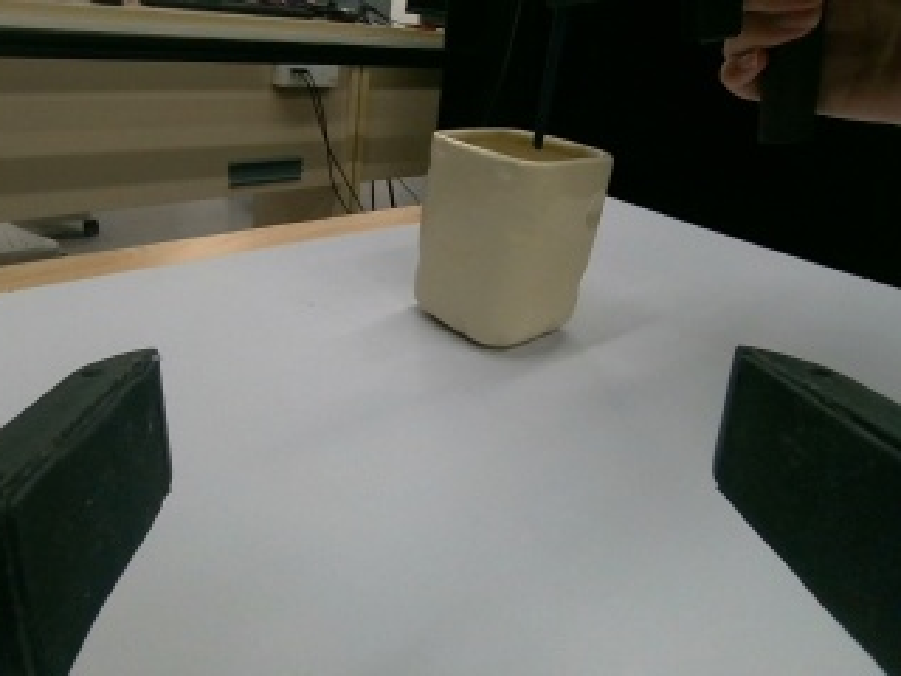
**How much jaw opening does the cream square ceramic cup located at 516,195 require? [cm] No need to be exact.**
10 cm

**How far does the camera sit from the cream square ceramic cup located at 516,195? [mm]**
301 mm

